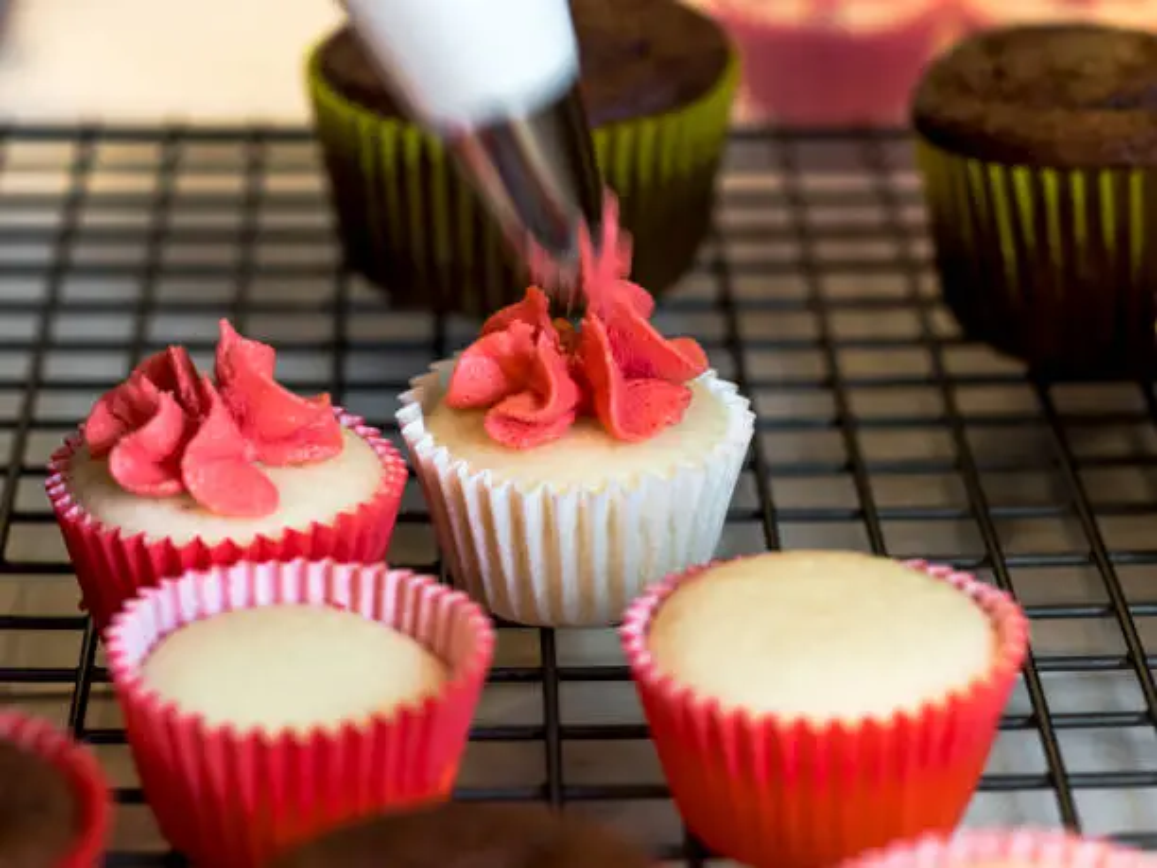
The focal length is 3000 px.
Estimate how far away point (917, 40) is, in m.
0.77
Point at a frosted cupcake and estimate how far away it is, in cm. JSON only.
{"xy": [575, 452], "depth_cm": 52.2}
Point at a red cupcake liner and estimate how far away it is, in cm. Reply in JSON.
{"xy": [163, 556], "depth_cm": 50.2}
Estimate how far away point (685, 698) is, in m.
0.47
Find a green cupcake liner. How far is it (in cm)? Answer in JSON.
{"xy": [458, 229], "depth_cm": 61.2}
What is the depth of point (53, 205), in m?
0.67
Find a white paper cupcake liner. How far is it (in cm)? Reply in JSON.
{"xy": [571, 520], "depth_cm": 52.2}
